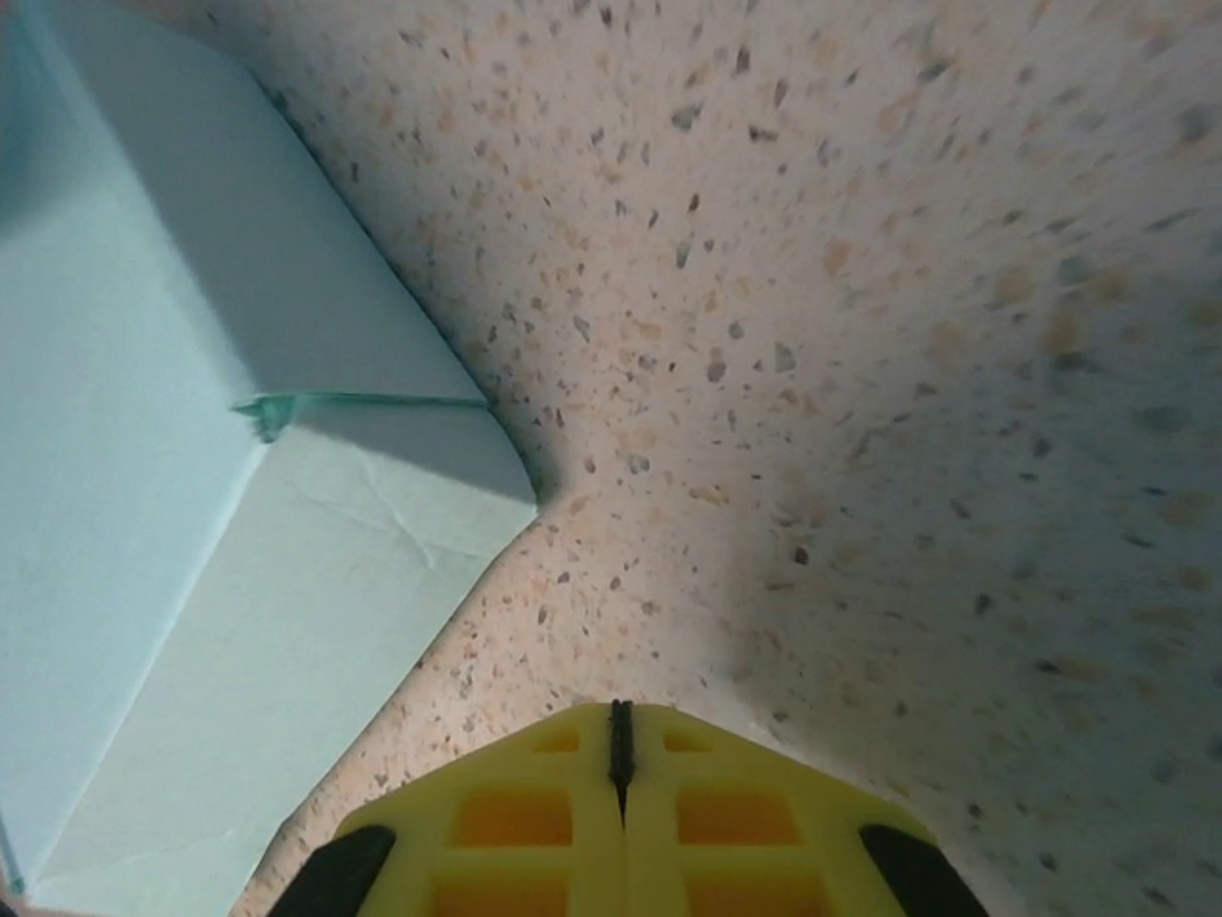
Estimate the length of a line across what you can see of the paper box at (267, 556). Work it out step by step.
Actual size ≈ 15.7 cm
Endpoints: (267, 102), (267, 841)
Apparent size = 841 - 102 = 739 px
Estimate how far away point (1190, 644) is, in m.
0.074
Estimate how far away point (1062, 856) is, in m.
0.082
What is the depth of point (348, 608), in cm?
12.0
